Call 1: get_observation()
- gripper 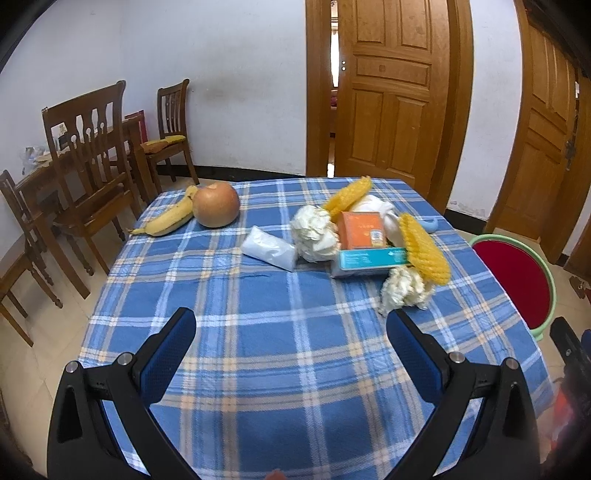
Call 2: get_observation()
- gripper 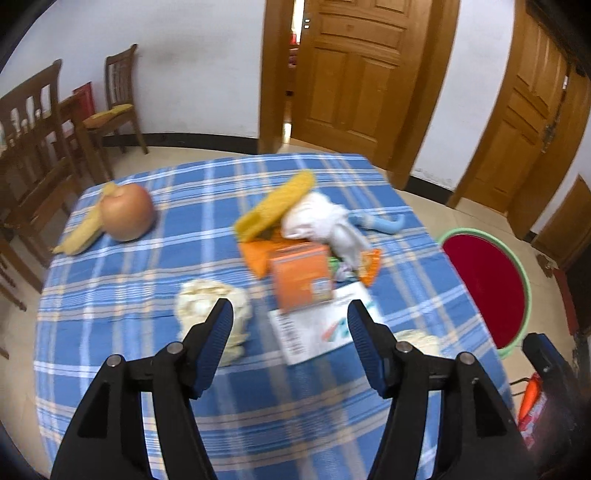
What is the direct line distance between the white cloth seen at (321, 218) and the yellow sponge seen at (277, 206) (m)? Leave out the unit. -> 0.041
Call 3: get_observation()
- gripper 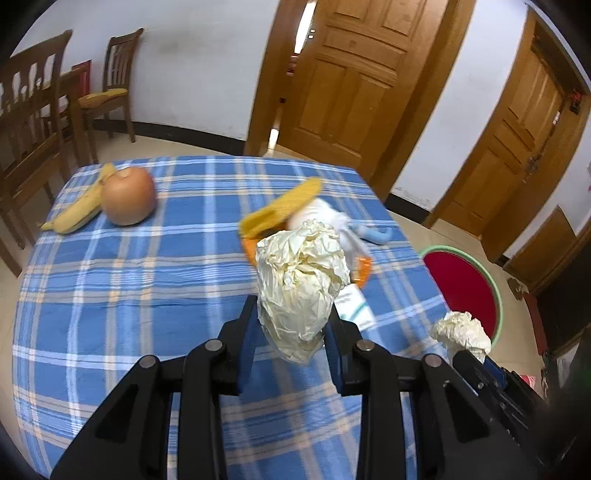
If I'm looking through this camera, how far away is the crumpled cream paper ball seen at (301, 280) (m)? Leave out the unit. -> 0.097
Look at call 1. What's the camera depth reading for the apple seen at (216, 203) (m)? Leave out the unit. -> 0.299
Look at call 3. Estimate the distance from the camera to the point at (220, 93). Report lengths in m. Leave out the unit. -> 1.125
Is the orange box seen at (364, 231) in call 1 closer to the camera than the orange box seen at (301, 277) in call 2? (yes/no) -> no
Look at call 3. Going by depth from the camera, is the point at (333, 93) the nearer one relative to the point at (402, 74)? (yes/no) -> no
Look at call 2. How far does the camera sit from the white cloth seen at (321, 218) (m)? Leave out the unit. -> 0.202
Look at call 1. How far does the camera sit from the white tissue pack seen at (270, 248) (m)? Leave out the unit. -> 0.261
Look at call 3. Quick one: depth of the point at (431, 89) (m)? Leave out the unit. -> 0.839
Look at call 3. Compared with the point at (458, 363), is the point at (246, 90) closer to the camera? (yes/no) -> no
